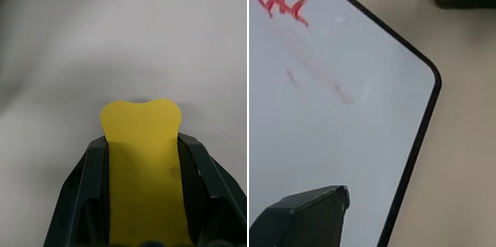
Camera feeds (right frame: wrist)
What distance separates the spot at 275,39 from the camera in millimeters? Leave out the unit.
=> 217
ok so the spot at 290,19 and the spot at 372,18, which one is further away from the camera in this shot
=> spot at 372,18
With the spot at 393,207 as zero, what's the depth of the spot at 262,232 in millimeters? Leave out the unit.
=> -149
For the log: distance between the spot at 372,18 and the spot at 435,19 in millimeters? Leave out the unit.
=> 88
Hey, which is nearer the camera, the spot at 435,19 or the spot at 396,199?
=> spot at 396,199
